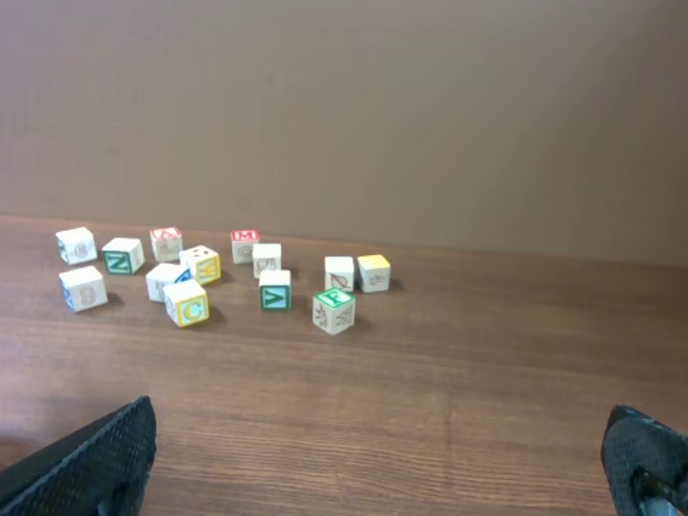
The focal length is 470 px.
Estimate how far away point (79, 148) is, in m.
0.59
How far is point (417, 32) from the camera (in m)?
0.53
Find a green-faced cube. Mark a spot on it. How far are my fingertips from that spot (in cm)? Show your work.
Where the fingertips would meet: at (378, 428), depth ≈ 9.5 cm
Green-faced cube: at (334, 301), depth ≈ 43.4 cm
Ahead = object depth - fingertip depth = 43.4 - 9.5 = 33.9 cm
Right of the fingertips ≈ -4.1 cm
Down from the fingertips ≈ 0.7 cm
Straight-line distance = sqrt(ahead^2 + right^2 + down^2) = sqrt(33.9^2 + (-4.1)^2 + 0.7^2) = 34.2 cm
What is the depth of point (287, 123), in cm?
57.7
